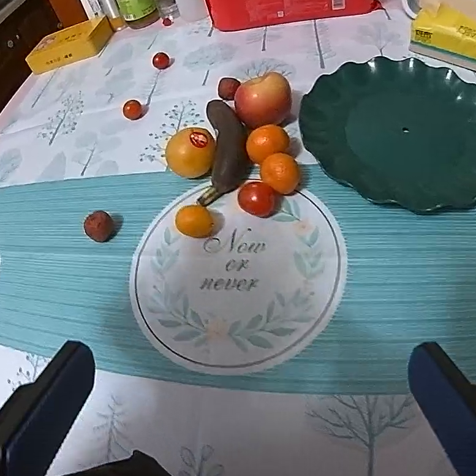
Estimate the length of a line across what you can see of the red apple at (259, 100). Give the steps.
Physical size ≈ 6.5 cm
Edge pixels: (234, 105), (291, 94)
Size in pixels = sqrt((291 - 234)^2 + (105 - 94)^2) = 58 px
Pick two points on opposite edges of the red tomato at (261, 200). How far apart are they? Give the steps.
Physical size ≈ 3.8 cm
Edge pixels: (239, 190), (275, 207)
Size in pixels = sqrt((275 - 239)^2 + (207 - 190)^2) = 40 px
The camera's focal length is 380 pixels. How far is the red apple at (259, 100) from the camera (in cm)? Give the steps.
Depth = focal length * physical size / size in pixels = 380 * 6.5 / 58 = 42.6 cm
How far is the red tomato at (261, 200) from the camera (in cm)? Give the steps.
Depth = focal length * physical size / size in pixels = 380 * 3.8 / 40 = 36.1 cm
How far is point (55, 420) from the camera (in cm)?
8.2
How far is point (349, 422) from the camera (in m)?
0.25
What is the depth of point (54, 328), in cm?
33.9
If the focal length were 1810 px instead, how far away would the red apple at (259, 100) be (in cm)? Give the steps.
Depth = focal length * physical size / size in pixels = 1810 * 6.5 / 58 = 202.8 cm
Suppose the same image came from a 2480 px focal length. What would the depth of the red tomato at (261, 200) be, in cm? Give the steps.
Depth = focal length * physical size / size in pixels = 2480 * 3.8 / 40 = 235.6 cm
